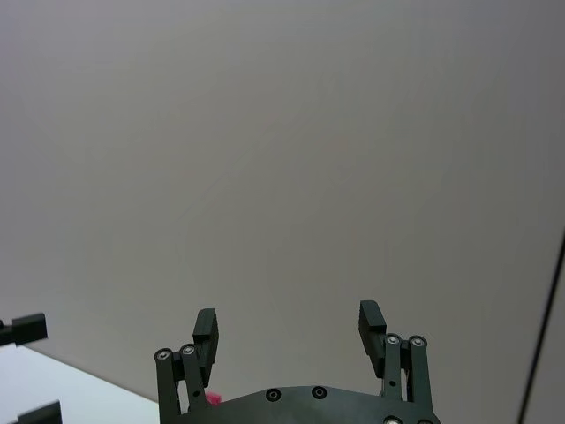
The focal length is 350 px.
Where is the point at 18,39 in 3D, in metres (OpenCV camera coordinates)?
(-0.333, -0.220, 0.438)

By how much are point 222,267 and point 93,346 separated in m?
0.26

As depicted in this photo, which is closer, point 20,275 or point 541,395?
point 541,395

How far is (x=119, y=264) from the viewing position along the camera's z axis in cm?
43.2

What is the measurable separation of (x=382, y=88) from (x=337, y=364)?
257 millimetres

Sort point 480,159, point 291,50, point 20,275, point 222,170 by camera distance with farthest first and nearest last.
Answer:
point 20,275 > point 222,170 > point 291,50 > point 480,159

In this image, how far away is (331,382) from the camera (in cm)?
34.4

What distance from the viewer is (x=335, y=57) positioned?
295 millimetres

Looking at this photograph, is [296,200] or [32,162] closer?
[296,200]

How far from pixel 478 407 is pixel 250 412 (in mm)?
282

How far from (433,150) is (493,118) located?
0.05 meters

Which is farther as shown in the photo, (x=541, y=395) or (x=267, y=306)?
(x=267, y=306)

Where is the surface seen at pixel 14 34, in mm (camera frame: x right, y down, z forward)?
(-339, -226, 439)

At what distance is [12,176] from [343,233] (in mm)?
469

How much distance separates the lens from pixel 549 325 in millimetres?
264

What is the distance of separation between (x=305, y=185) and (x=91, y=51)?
11.75 inches

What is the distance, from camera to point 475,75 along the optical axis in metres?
0.26

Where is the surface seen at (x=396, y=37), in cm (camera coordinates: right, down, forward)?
(9.2, -13.9, 27.5)

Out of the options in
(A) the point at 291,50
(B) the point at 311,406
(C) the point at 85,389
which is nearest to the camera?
(B) the point at 311,406

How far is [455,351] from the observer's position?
0.29 meters

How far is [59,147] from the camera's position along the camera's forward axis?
1.444 feet

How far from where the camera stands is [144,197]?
1.315 feet

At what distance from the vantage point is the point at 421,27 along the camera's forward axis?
267 mm
